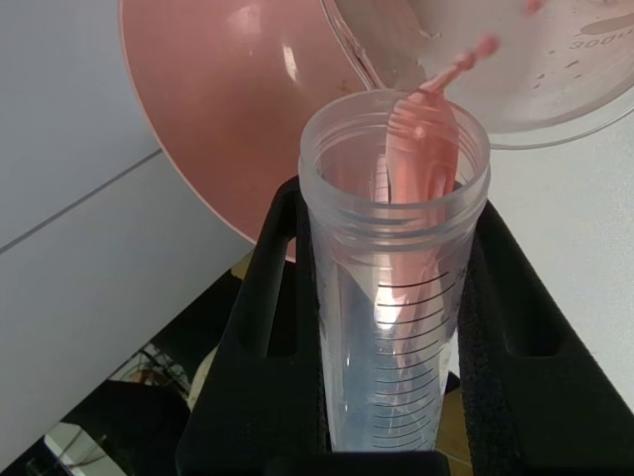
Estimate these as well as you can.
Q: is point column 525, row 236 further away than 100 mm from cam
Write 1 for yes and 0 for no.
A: 1
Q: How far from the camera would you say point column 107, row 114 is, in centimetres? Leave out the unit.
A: 36.6
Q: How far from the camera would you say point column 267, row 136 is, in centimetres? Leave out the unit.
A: 29.0
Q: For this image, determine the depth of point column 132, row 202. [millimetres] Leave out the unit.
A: 464
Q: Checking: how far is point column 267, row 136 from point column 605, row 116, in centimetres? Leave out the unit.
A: 21.1
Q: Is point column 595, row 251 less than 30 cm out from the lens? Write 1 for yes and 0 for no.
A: 1
